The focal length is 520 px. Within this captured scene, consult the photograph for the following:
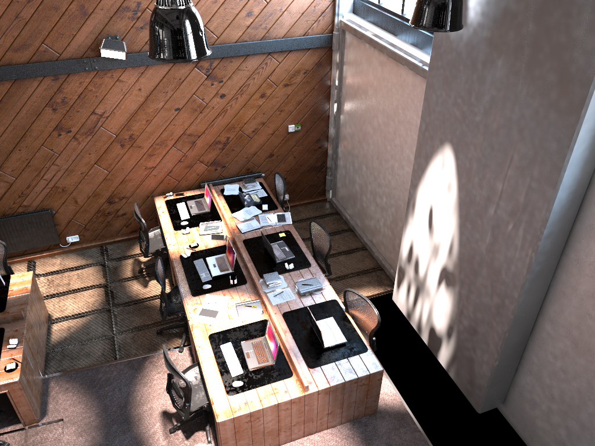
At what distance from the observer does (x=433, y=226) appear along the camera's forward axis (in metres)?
5.65

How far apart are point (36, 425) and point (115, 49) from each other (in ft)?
14.6

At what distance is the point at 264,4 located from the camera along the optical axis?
7.00 m

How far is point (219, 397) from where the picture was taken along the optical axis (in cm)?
497

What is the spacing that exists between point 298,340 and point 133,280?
3069mm

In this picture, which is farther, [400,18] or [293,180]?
[293,180]

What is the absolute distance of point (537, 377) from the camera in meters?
5.03

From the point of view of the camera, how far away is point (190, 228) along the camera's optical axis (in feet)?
23.7

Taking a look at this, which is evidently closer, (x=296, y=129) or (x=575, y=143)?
(x=575, y=143)

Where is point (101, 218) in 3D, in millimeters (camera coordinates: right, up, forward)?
(-2993, 67, 7889)

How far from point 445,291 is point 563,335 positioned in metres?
1.32

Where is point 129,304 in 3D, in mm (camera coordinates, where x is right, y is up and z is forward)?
(-2290, -1107, 7039)

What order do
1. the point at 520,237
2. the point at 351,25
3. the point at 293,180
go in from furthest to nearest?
the point at 293,180 → the point at 351,25 → the point at 520,237

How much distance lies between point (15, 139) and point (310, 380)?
4.98m

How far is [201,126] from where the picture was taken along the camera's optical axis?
7.64m

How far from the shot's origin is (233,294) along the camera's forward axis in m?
6.14

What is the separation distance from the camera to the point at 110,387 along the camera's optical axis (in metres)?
5.93

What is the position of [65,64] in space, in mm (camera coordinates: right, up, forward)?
(-2919, 1999, 6480)

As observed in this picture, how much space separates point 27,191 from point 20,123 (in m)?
1.02

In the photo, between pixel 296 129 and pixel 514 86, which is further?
pixel 296 129

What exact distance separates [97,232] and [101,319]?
1.71 meters

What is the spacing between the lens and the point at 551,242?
14.0 ft

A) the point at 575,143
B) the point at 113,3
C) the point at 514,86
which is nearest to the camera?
the point at 575,143
